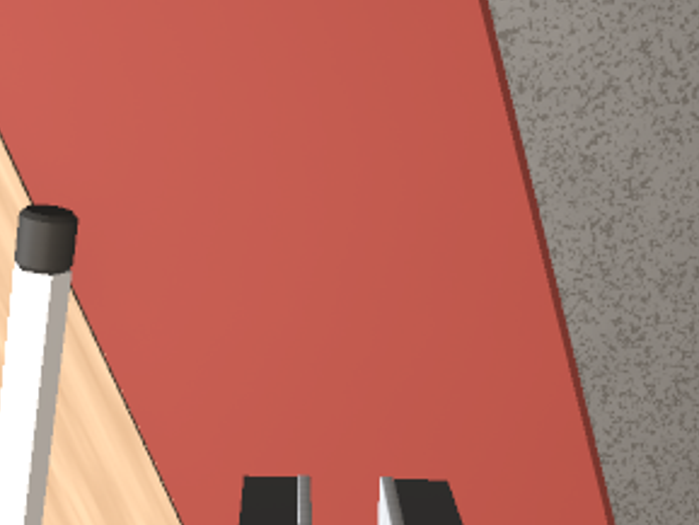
I'd like the distance from the camera to the surface at (x=361, y=272).
0.172 m.
How far does the pencil seen at (x=27, y=412) lie from the point of view of this shot?
0.162 m.
At what distance from the camera does the surface at (x=497, y=177) appear?
0.170 m.
